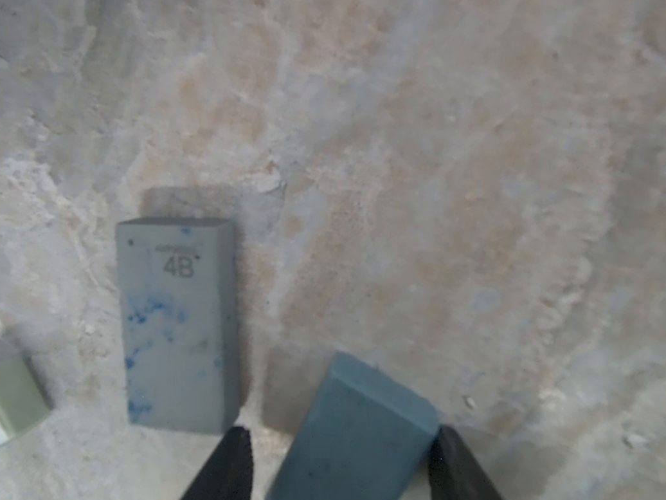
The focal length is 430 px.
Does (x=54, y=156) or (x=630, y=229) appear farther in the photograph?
(x=54, y=156)

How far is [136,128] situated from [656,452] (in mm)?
131

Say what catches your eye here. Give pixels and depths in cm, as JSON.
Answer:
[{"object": "marble table", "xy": [555, 87], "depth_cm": 8.1}]

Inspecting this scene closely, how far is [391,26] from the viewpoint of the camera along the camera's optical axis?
0.085 m

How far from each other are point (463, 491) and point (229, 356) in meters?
0.054

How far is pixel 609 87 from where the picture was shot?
0.259 ft

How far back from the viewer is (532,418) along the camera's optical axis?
3.76 inches

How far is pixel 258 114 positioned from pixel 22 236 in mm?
70

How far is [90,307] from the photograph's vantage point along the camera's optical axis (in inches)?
4.47

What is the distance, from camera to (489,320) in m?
0.093

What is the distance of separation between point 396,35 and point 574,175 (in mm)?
44

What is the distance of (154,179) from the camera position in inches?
4.04

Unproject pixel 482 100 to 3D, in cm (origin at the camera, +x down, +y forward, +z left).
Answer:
(-2.8, 8.4, -3.0)

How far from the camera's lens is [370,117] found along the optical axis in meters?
0.089

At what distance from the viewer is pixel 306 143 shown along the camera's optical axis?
3.68 inches

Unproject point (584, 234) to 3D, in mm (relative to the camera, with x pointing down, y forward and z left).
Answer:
(-3, 86, -51)
